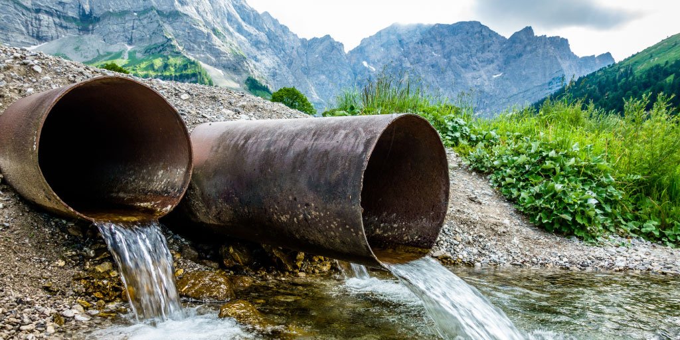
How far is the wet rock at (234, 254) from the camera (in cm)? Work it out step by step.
Endpoints: (220, 256), (253, 256)
Actual size ≈ 31.2 cm
Apparent size = 253 − 220 = 33 px
Focal length ≈ 400 px
Distance = focal length × actual size ÷ apparent size = 400 × 31.2 ÷ 33 = 378.2 cm
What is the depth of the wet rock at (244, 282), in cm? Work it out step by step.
Endpoints: (231, 283), (254, 281)
Actual size ≈ 20.5 cm
Apparent size = √((254 − 231)² + (283 − 281)²) = 23 px
Distance = focal length × actual size ÷ apparent size = 400 × 20.5 ÷ 23 = 356.5 cm
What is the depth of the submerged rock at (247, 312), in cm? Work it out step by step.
Endpoints: (219, 308), (270, 324)
Actual size ≈ 38.3 cm
Apparent size = √((270 − 219)² + (324 − 308)²) = 53 px
Distance = focal length × actual size ÷ apparent size = 400 × 38.3 ÷ 53 = 289.1 cm
